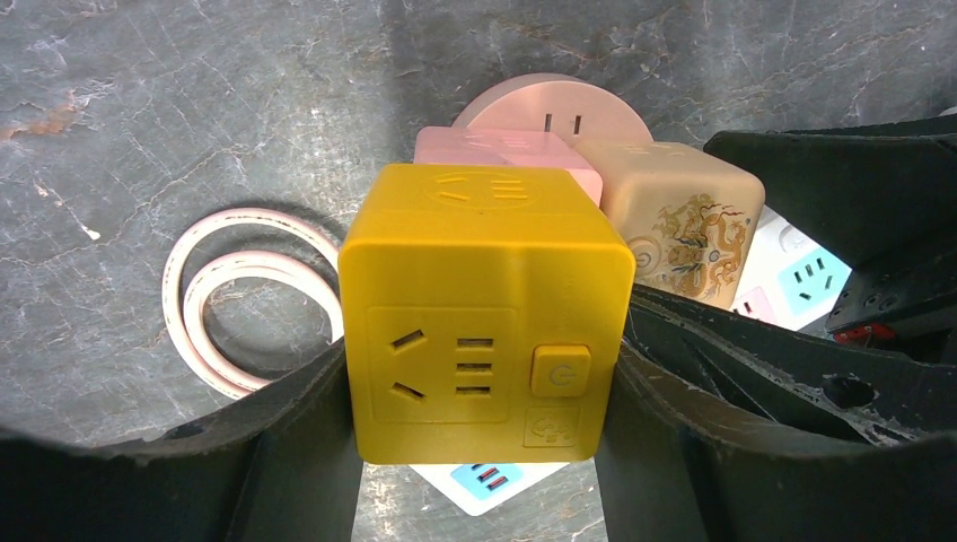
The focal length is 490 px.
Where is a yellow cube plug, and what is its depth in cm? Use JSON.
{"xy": [486, 260], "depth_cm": 9.4}
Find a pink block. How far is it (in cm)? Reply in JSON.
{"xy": [447, 146], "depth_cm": 17.2}
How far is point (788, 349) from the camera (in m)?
0.12
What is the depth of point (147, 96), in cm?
20.3
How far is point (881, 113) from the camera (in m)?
0.25
